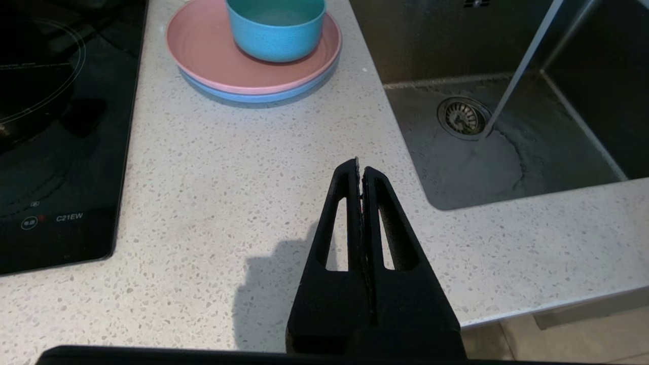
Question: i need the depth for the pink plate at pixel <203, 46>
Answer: 14.3 inches

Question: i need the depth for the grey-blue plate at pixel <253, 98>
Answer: 12.7 inches

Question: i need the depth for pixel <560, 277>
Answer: 10.4 inches

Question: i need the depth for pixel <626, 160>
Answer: 22.9 inches

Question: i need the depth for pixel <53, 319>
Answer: 8.8 inches

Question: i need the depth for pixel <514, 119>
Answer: 25.8 inches

